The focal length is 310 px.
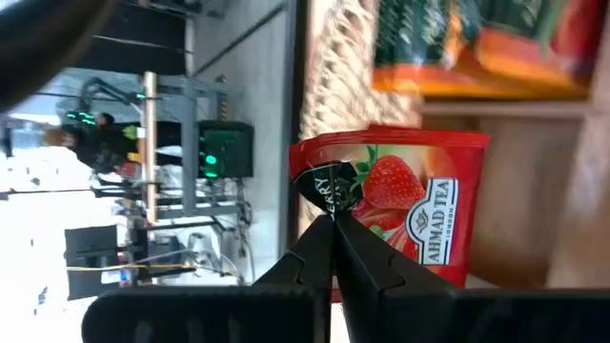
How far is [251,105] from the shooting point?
2.66m

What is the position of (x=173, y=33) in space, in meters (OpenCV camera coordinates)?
(-1.510, -1.603, 3.488)

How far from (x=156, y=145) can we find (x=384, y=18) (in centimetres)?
281.2

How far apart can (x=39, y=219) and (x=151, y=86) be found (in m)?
1.85

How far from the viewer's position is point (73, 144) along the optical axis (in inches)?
103.11

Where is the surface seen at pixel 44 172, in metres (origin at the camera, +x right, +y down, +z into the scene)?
(-2.458, -0.016, 2.862)

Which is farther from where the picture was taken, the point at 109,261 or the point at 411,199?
the point at 109,261

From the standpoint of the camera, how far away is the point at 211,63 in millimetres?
3615

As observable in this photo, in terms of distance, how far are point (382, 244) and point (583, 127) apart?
79 millimetres

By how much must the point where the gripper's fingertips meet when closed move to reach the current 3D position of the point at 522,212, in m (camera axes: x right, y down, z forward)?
(0.081, -0.003, 0.020)

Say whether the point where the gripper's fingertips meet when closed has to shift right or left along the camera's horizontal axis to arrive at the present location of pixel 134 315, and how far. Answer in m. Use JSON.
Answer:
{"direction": "left", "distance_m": 0.030}

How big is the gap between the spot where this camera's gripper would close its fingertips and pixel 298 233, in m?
0.26

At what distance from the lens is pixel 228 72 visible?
3105mm

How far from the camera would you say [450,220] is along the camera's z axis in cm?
11.3

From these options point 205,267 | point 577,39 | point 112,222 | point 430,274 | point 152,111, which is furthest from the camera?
point 205,267

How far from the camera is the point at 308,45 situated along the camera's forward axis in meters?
0.34

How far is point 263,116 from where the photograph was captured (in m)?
2.44

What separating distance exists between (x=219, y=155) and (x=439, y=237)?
8.319 feet

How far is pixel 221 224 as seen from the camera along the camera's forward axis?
3115mm

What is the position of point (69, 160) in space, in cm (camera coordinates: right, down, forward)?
(-227.3, -13.5, 292.5)

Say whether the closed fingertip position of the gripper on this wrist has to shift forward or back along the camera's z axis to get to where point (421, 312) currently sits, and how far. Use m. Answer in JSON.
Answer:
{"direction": "back", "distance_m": 0.067}

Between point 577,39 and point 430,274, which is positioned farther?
point 577,39

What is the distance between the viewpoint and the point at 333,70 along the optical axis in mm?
296

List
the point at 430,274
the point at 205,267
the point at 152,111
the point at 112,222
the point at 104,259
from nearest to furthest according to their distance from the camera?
the point at 430,274, the point at 152,111, the point at 104,259, the point at 112,222, the point at 205,267

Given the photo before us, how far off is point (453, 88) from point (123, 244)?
10.169 ft

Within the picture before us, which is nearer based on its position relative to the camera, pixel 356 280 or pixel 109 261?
pixel 356 280

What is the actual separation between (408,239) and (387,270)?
51 mm
